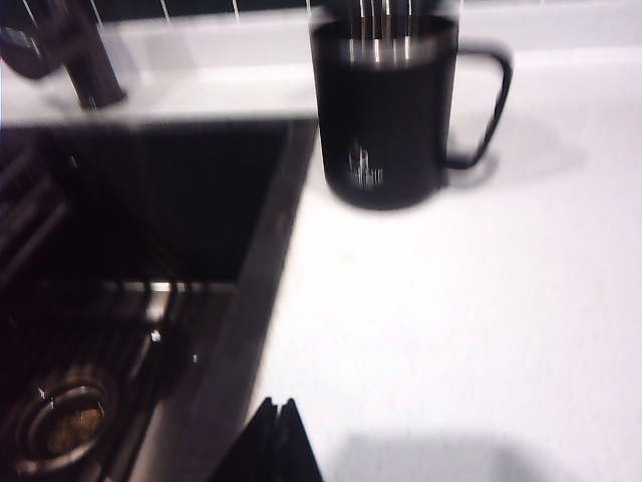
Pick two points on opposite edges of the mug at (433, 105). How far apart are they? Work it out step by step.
Physical span ≈ 11.0 cm
Opposite edges: (317, 105), (505, 105)
Apparent span = 505 - 317 = 188 px
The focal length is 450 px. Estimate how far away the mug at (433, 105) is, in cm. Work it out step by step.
Depth = focal length · physical span / apparent span = 450 · 11.0 / 188 = 26.3 cm
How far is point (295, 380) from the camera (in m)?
0.216
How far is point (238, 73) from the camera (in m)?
0.510
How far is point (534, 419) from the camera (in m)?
0.192
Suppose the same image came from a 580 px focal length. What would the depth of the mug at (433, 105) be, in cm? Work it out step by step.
Depth = focal length · physical span / apparent span = 580 · 11.0 / 188 = 33.9 cm
